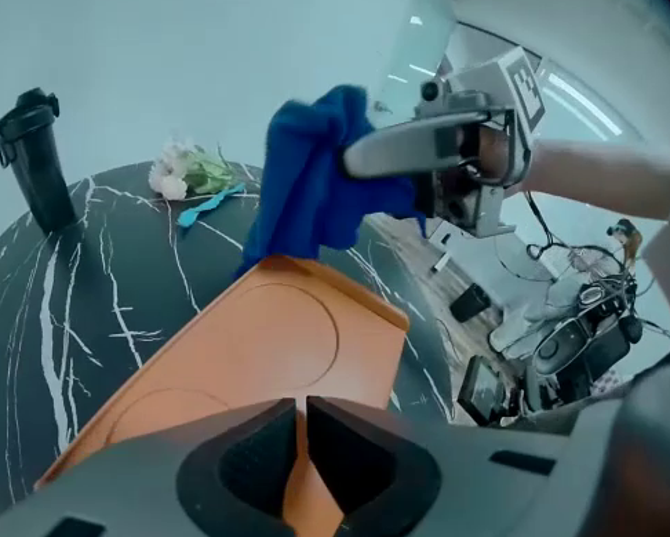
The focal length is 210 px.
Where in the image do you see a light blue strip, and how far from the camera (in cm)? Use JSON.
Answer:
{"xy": [208, 206], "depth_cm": 30.4}

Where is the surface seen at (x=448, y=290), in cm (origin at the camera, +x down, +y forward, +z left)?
(18.0, 180.4, -102.4)

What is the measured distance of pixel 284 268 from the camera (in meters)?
0.168

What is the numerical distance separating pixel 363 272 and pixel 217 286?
0.709 ft

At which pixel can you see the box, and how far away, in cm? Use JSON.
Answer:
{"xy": [266, 348], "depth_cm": 11.8}

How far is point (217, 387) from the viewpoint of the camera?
0.312ft

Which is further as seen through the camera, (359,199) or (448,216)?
(448,216)

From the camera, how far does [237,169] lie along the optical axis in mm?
456

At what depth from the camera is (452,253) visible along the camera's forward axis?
6.722 feet

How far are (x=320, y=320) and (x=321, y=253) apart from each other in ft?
0.642

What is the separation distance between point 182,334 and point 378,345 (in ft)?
0.460

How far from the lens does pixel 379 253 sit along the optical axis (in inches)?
15.60

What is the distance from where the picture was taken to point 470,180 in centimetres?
15.4

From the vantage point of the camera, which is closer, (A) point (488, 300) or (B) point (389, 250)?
(B) point (389, 250)

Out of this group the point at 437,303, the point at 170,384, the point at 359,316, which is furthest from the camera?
the point at 437,303

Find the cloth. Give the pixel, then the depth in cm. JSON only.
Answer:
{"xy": [309, 182], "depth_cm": 12.8}

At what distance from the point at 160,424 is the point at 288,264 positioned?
147mm

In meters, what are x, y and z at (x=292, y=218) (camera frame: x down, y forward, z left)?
(-0.035, 0.142, 0.028)

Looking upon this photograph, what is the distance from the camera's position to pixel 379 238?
43.9 centimetres

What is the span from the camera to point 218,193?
1.100 ft
